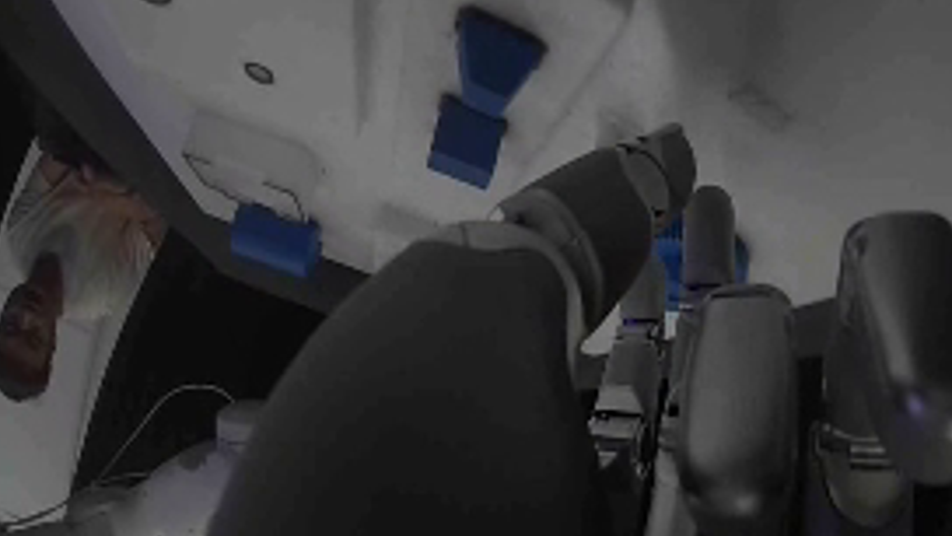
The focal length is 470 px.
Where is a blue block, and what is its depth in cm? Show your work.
Pixel: (495, 57)
Opposite edges: (466, 104), (507, 23)
Span in pixels = sqrt((507 - 466)^2 + (104 - 23)^2) = 91 px
Real span: about 2.0 cm
Distance = focal length * real span / span in pixels = 470 * 2.0 / 91 = 10.3 cm
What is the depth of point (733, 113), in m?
0.125
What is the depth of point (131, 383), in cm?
123.1
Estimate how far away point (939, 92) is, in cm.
9.0
